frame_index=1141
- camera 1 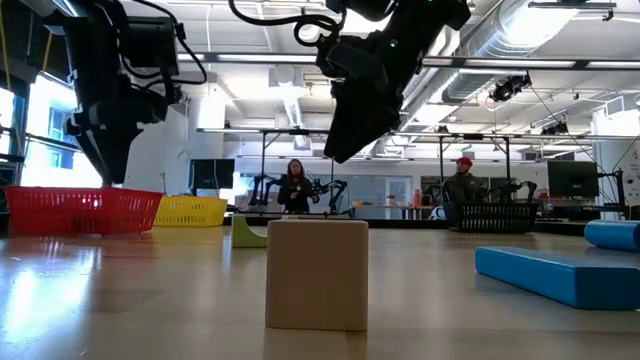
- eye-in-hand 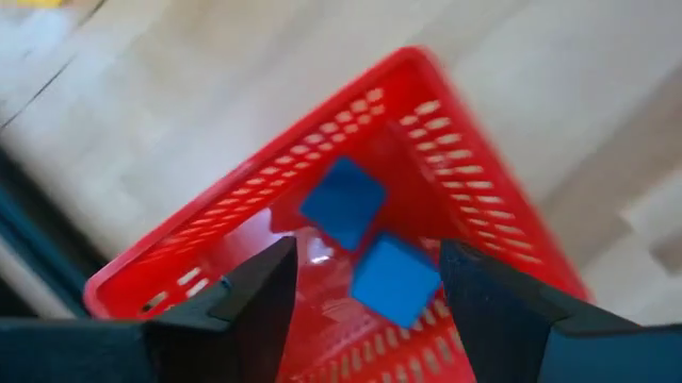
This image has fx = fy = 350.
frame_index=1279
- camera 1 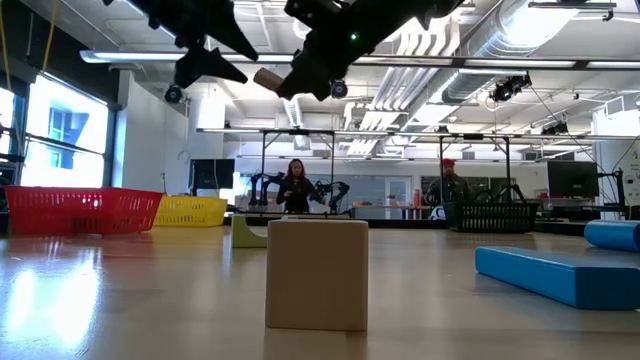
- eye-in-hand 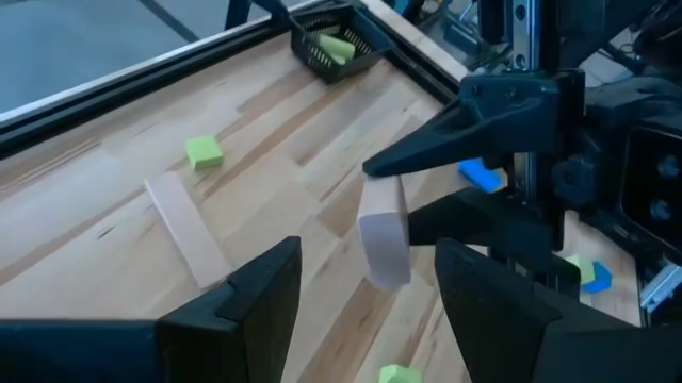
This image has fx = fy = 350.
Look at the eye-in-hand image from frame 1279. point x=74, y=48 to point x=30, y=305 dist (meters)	1.571
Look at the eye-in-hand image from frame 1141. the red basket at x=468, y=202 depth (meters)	0.153
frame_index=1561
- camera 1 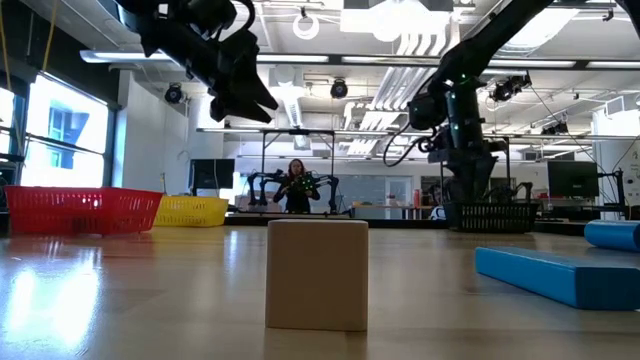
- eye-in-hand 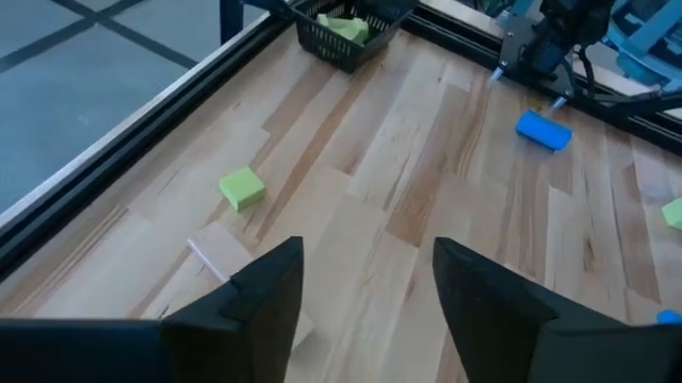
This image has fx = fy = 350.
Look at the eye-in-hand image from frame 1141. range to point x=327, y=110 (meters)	0.111
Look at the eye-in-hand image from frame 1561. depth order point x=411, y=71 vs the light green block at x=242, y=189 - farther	point x=411, y=71
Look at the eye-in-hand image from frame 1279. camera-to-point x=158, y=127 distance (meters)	0.379
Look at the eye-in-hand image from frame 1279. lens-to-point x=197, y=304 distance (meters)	0.064
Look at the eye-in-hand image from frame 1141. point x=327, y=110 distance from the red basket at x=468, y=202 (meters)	0.080
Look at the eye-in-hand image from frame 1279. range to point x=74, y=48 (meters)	1.387
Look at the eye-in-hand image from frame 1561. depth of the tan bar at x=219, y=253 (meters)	0.280
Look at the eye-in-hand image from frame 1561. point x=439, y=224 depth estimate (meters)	0.364
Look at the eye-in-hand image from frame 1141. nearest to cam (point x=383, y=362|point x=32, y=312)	point x=383, y=362
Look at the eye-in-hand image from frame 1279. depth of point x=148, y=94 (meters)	0.395
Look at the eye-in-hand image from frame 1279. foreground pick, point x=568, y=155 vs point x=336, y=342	point x=568, y=155
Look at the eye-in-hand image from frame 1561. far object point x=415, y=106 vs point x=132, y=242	point x=415, y=106
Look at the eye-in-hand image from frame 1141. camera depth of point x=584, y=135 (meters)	0.170
